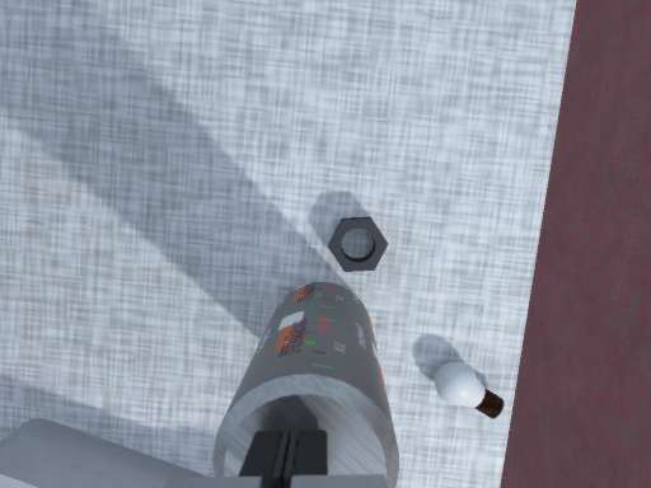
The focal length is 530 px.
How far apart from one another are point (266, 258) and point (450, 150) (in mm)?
109

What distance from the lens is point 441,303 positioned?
275mm

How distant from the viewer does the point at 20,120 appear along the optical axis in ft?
0.879

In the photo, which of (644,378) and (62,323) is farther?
(644,378)

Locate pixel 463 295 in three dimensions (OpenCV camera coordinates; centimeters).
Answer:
(7.2, 2.7, 27.4)

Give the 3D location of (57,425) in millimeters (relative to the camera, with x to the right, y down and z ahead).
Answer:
(-146, 99, 287)

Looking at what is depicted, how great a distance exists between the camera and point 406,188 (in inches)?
10.52

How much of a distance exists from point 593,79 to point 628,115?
0.156 m

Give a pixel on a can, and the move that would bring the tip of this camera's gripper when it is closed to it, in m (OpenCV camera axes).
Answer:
[315, 385], offset (0.007, -0.019, 0.001)

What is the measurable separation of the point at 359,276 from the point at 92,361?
151mm

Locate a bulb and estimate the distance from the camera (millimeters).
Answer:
[465, 389], 259 millimeters

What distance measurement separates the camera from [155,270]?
10.88 inches

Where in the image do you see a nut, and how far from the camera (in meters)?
(366, 259), 0.260 meters

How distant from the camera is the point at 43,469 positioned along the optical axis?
9.92 inches

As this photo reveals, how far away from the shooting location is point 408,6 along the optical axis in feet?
0.839

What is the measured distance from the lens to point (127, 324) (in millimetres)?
281

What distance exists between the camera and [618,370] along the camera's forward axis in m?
0.736

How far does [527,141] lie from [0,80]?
0.266 m

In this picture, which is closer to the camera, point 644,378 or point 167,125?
point 167,125

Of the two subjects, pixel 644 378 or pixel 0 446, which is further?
pixel 644 378
